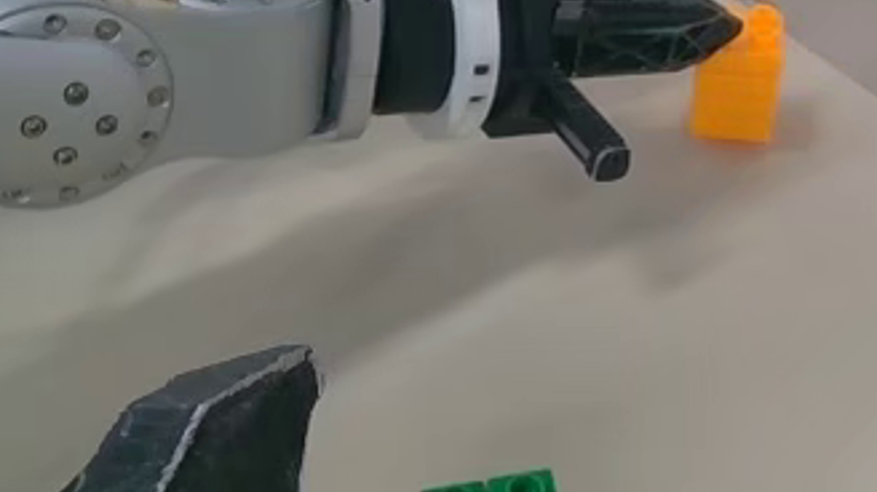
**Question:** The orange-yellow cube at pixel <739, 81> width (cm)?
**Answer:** It's about 3.0 centimeters across.

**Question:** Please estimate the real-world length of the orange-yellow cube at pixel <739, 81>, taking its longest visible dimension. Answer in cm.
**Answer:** Roughly 4.6 centimeters.

